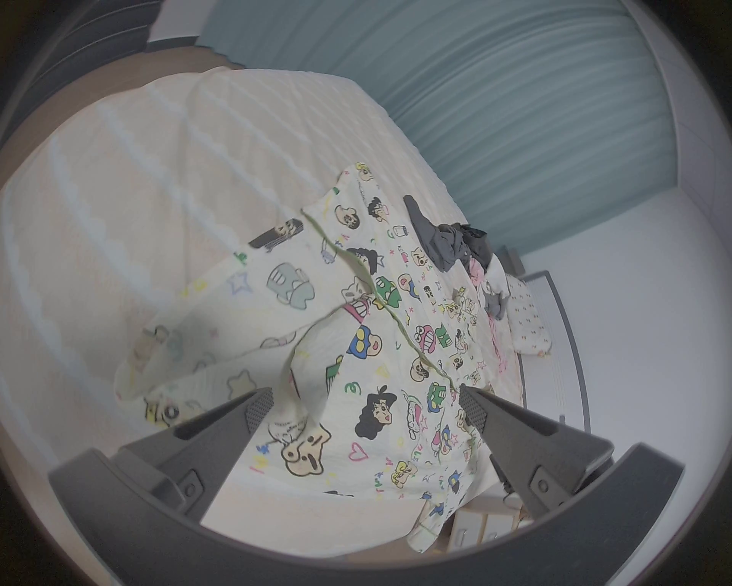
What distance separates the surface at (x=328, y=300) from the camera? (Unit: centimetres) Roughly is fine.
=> 20 cm
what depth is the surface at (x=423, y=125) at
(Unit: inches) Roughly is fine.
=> 40 in
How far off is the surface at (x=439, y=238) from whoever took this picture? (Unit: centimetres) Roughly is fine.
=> 44 cm
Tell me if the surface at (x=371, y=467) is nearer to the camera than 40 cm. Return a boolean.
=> true
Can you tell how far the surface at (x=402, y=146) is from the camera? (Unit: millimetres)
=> 726 mm
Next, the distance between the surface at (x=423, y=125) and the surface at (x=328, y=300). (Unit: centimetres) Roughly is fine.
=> 143 cm
